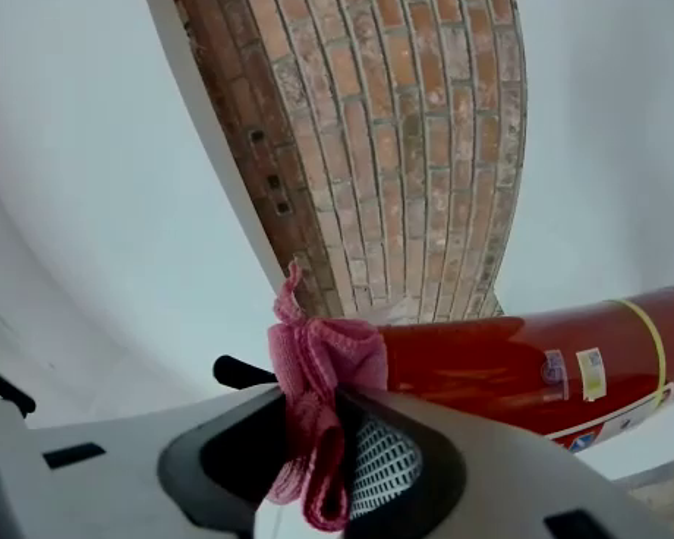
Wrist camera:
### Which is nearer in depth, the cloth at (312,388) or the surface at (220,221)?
Should be the cloth at (312,388).

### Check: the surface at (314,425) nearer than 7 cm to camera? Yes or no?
no

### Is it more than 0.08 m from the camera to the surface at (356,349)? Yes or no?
yes

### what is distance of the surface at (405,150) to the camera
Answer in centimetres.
About 46.8 cm.

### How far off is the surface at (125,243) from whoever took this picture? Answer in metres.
Looks like 0.547 m.

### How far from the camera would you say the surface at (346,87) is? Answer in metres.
The surface at (346,87) sits about 0.393 m away.

